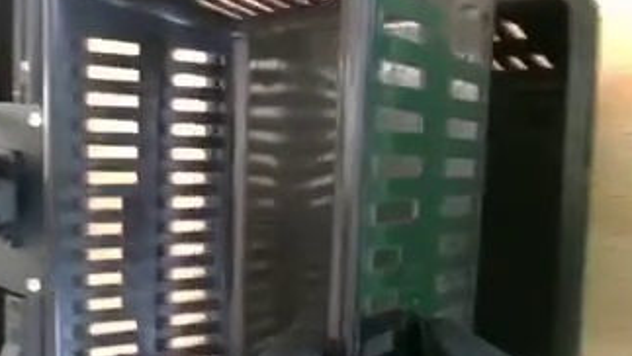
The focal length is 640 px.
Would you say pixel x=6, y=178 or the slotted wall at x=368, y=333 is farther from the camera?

My answer is pixel x=6, y=178.

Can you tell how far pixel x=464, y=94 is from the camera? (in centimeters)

Maybe 11.9 cm.

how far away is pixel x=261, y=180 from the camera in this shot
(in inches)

Somewhere near 8.1 in.

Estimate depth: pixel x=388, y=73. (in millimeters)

Looks like 95 mm.

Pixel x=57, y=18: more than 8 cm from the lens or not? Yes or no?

Yes.

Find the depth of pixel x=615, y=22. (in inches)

Roughly 8.9 in.

